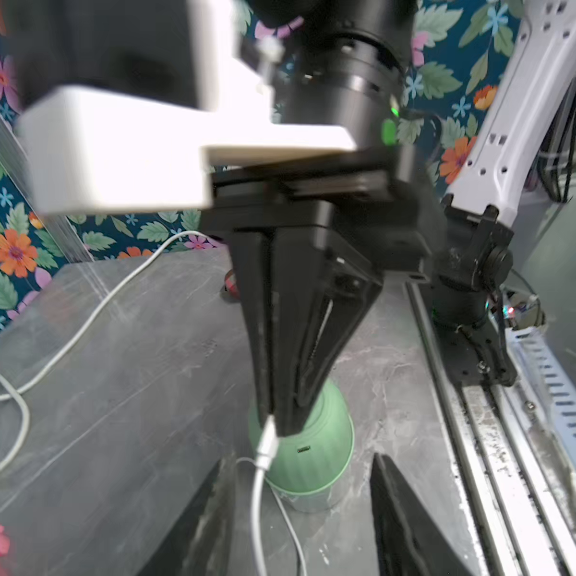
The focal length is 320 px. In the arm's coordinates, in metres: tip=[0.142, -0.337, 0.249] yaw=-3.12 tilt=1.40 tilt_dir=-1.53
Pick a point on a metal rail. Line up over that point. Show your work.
Metal rail: at (508, 448)
Where the gripper would land: below the picture
Gap right in the picture ≈ 0.166 m
Gap up in the picture ≈ 0.118 m
Picture right, in the arm's axes = (cos(yaw), sin(yaw)) = (cos(-3.12), sin(-3.12)) = (-1.000, -0.022)
Picture up, in the arm's axes = (-sin(yaw), cos(yaw)) = (0.022, -1.000)
Move = gap right * picture right + gap up * picture up = 0.166 * (-1.000, -0.022) + 0.118 * (0.022, -1.000) = (-0.163, -0.122) m
Target = tip + move = (0.142, -0.337) + (-0.163, -0.122) = (-0.021, -0.459) m
Length of the move = sqrt((-0.163)^2 + (-0.122)^2) = 0.204 m
Lined up already (within 0.02 m)? 0.204 >= 0.02, so no
